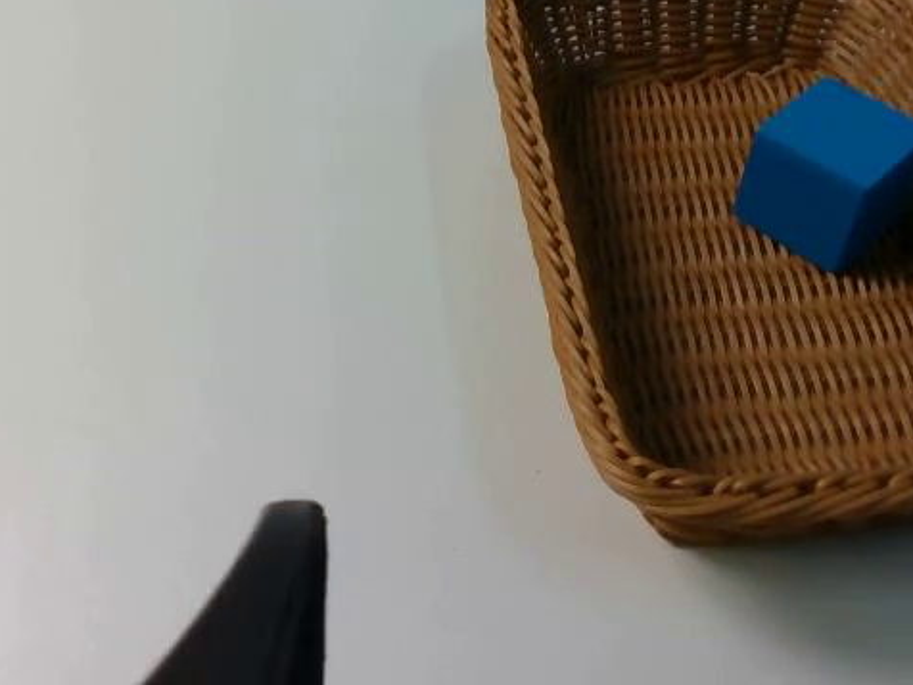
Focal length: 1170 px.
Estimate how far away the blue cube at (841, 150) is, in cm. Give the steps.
Actual size ≈ 7.1 cm
Endpoints: (789, 249), (870, 96)
Size in the image = √((870 − 789)² + (249 − 96)²) = 173 px
Depth = focal length × actual size / size in the image = 1170 × 7.1 / 173 = 48.0 cm
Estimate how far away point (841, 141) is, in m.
0.479
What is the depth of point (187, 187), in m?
0.572
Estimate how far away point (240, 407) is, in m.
0.484
